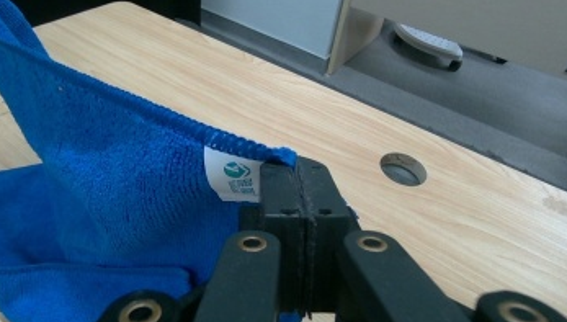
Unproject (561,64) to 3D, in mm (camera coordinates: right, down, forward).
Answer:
(884, -308, 1192)

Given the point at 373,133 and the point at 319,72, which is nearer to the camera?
the point at 373,133

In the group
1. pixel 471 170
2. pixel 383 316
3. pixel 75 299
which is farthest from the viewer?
pixel 471 170

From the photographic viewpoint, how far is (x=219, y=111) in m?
0.419

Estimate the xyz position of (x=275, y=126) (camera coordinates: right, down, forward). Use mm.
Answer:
(-10, -40, 413)

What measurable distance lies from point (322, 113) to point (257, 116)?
0.269 ft

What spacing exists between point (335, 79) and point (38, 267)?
1.528m

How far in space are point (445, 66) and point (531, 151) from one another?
2.041ft

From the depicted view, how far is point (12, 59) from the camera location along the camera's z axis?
160 millimetres

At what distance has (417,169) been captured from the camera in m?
0.395

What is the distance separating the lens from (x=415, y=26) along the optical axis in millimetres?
1378

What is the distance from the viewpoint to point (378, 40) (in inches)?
78.02

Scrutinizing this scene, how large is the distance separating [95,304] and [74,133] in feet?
0.402

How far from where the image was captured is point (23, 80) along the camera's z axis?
0.163 metres

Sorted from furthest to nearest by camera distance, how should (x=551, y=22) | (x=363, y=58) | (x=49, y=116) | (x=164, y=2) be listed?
(x=363, y=58) > (x=164, y=2) > (x=551, y=22) > (x=49, y=116)

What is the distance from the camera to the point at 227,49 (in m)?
0.530

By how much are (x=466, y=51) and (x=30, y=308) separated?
2.229 metres

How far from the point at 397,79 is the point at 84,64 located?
1.504m

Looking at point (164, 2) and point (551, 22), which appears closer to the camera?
point (551, 22)

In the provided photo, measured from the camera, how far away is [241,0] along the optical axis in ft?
5.576

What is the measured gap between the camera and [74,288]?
0.228 m

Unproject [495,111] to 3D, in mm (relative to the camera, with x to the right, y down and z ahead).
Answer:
(919, -213, 1601)

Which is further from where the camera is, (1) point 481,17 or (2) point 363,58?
(2) point 363,58
